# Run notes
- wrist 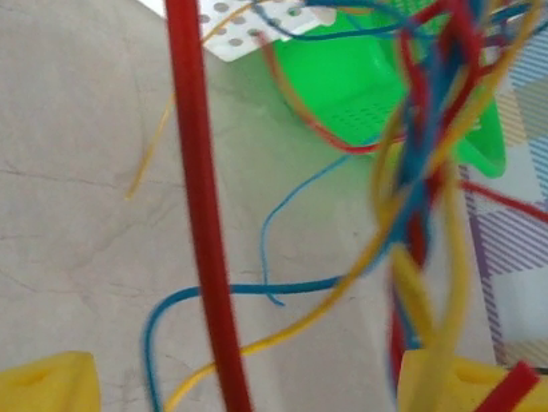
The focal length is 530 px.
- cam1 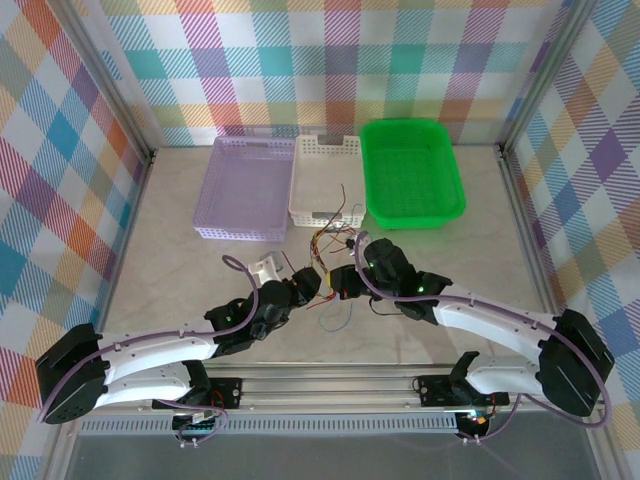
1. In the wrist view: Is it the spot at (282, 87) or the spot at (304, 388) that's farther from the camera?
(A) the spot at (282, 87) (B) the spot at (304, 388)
A
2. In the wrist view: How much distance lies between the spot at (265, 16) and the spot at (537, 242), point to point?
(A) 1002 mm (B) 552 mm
B
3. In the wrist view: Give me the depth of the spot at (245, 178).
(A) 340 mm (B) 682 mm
A
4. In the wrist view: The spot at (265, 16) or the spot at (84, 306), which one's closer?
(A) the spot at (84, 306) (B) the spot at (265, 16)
A
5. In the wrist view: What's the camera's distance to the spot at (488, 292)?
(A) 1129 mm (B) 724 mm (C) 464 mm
B
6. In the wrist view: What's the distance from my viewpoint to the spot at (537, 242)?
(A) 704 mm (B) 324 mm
A
